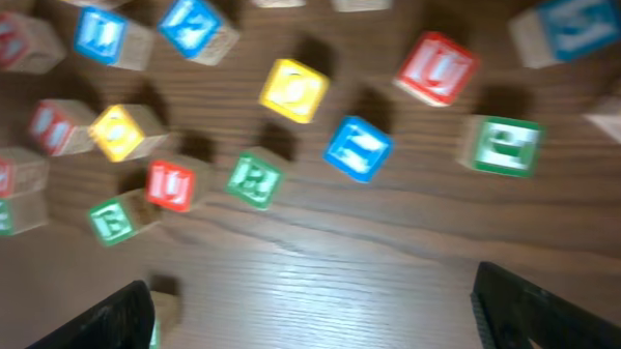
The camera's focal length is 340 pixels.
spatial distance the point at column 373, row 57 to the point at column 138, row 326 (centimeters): 19.3
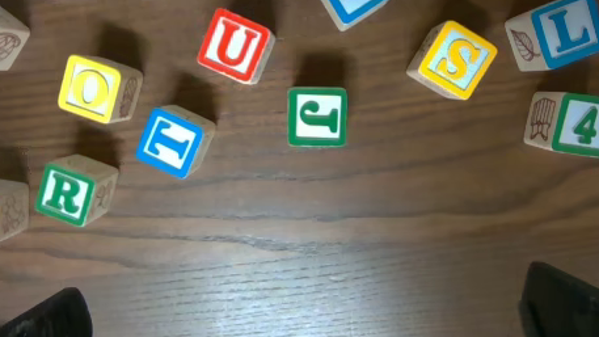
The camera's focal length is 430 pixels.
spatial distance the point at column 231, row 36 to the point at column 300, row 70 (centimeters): 4.8
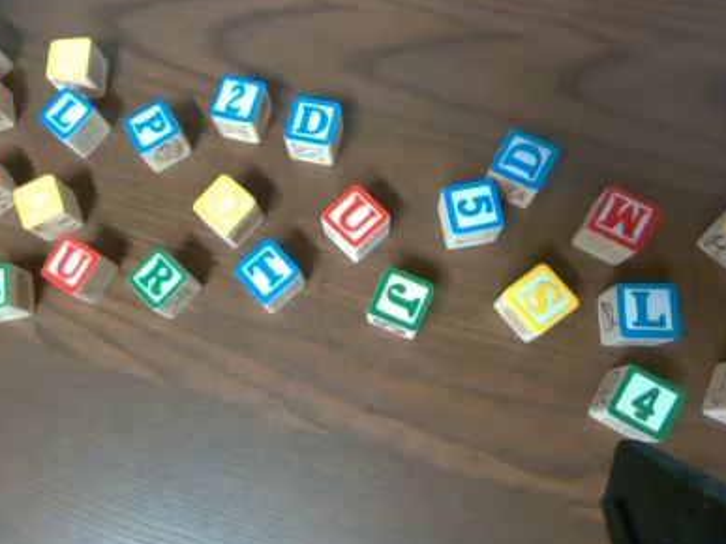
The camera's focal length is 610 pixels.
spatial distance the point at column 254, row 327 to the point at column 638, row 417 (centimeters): 21.8
